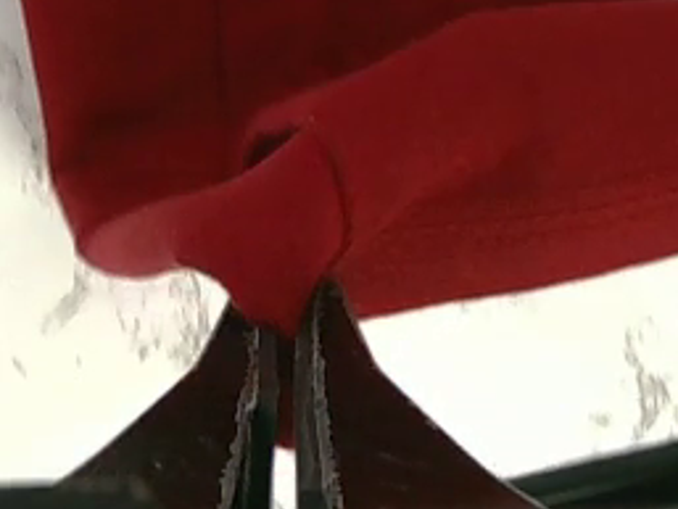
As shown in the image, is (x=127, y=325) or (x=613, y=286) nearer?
(x=127, y=325)

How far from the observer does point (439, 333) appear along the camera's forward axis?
1.117ft

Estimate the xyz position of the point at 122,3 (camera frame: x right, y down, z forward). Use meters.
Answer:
(-0.052, -0.060, 0.244)

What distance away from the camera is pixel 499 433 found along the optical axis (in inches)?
14.62

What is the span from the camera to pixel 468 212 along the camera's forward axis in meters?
0.147

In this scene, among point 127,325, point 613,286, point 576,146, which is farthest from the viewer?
point 613,286

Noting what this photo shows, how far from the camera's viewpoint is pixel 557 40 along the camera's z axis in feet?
0.489

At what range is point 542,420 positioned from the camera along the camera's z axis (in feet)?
1.234

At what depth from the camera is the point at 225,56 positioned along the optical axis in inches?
10.21

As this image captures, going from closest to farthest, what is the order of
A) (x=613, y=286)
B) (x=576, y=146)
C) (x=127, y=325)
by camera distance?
(x=576, y=146)
(x=127, y=325)
(x=613, y=286)

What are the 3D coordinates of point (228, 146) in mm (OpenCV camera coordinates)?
(-29, -28, 263)

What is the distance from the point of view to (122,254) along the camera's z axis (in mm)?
255

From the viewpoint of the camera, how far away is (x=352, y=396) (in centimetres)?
9.9

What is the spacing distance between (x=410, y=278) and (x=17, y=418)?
7.41 inches

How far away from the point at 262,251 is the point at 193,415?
0.035 m

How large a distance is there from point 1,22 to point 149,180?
0.053 metres

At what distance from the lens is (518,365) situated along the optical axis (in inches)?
14.15

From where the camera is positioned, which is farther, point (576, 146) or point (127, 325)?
point (127, 325)

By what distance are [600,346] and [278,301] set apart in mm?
263

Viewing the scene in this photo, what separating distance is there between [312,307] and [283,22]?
0.486 ft

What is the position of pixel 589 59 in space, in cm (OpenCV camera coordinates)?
(3.6, -2.8, 14.8)

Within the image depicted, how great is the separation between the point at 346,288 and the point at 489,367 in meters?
0.217
